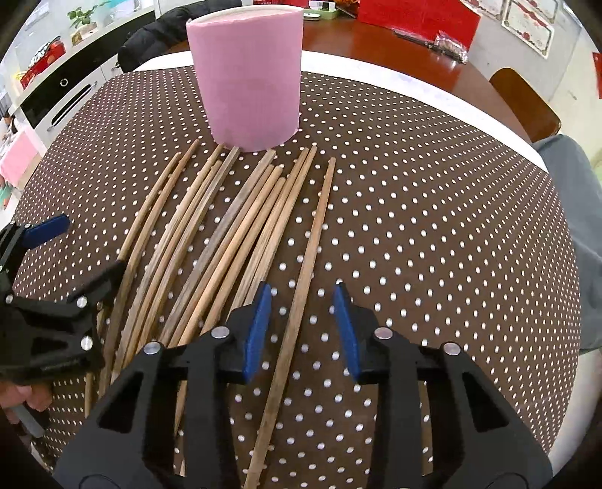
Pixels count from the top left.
Operator: The lone chopstick @ x=304, y=278 closer than 2.1 inches to the lens?
Robot: No
Operator: Distance of the bundled chopsticks @ x=211, y=240 from the lens? No need to be exact.
Robot: ~5 inches
Operator: Guess how far the pink cup @ x=250, y=71 is from the lens. No need to be exact.
Robot: ~5 inches
